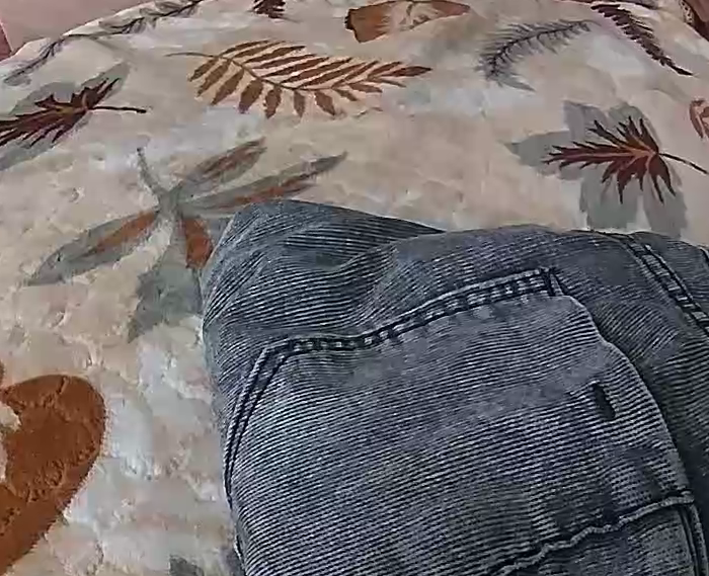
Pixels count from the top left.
The actual distance between pixel (239, 172) and pixel (249, 70) is close to 14.3 cm.
Between pixel (251, 502) and pixel (650, 198), the one that lies farther from the camera is pixel (650, 198).
The distance between the camera and pixel (206, 14) comes out to 54.0 cm.
